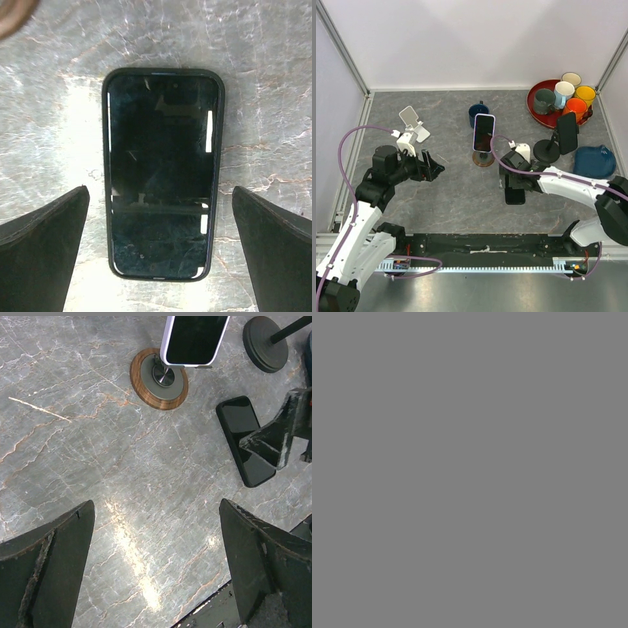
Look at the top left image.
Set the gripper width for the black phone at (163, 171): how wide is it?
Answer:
About 75 mm, judging by the image.
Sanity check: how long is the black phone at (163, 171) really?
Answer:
Best guess, 151 mm.
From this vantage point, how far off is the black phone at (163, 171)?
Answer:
Close to 167 mm.
